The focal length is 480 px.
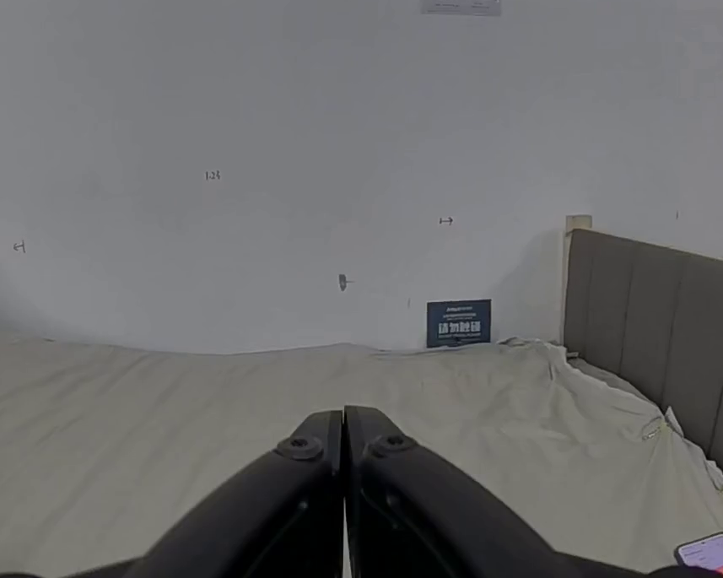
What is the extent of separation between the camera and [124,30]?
1.080 meters

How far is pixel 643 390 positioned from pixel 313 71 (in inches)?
41.15

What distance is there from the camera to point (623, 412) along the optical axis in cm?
75.6

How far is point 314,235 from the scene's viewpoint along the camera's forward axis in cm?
121.9

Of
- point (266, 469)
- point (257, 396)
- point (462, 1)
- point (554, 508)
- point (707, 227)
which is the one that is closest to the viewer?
point (266, 469)

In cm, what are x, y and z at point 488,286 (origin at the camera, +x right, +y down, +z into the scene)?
(34.1, -0.1, 126.2)

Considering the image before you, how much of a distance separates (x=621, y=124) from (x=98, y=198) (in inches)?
58.64

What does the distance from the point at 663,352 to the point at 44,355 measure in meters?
1.374

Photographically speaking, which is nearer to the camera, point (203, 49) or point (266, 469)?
point (266, 469)

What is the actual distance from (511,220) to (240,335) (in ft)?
2.581

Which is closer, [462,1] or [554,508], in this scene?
[554,508]

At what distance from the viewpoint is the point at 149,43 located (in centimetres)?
109.2

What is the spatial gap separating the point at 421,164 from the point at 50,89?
108.8 cm

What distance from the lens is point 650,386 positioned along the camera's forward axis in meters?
0.759

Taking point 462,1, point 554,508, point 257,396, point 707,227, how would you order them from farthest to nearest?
point 707,227 > point 462,1 > point 257,396 > point 554,508

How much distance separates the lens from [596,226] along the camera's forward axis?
123.5 cm

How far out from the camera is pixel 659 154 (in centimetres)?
119.8

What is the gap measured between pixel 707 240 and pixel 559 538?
1.211 meters

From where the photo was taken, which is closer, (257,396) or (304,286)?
(257,396)

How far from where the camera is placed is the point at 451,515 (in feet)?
0.232

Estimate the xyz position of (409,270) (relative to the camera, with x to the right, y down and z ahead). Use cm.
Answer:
(12.5, -4.7, 124.6)

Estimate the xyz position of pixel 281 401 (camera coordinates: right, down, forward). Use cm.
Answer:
(-15.7, 22.6, 93.6)

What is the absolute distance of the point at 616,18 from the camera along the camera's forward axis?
1.108 m
